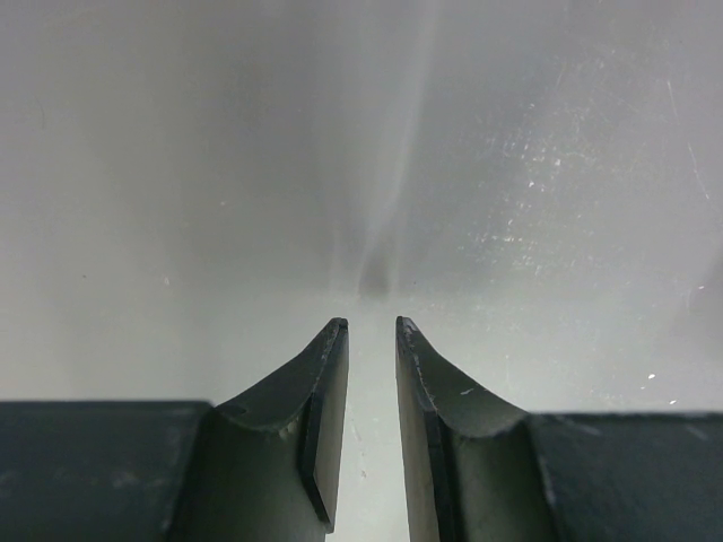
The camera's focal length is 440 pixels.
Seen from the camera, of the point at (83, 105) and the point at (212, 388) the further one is the point at (212, 388).
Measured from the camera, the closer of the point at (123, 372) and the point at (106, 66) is the point at (106, 66).
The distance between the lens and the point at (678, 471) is 31 millimetres.
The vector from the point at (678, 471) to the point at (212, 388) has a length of 189 millimetres.
